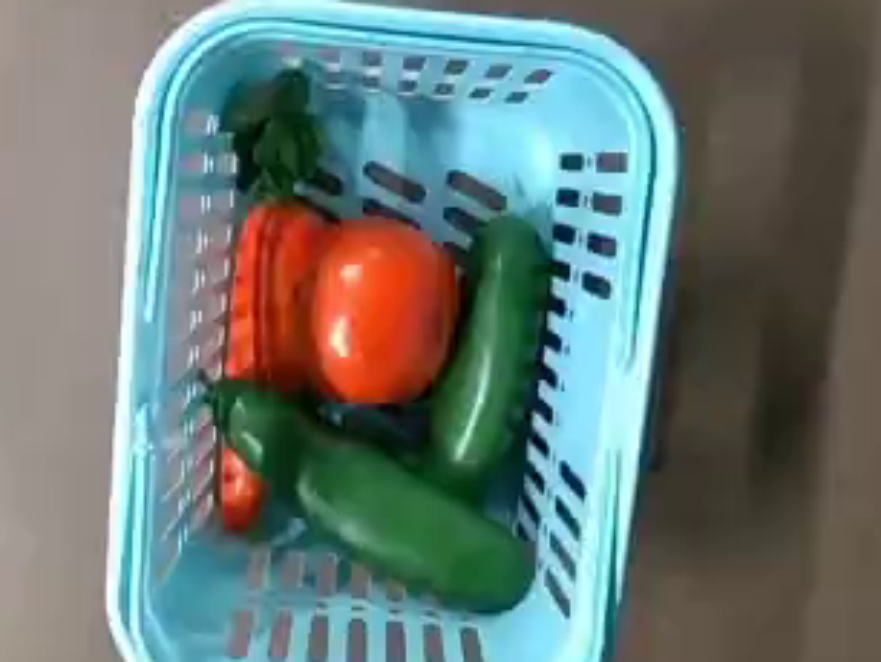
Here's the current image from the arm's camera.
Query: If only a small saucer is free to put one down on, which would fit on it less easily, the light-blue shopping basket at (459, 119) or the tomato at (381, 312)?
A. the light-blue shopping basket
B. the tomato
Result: A.
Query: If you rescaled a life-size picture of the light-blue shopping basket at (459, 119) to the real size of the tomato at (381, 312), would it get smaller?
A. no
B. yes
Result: B.
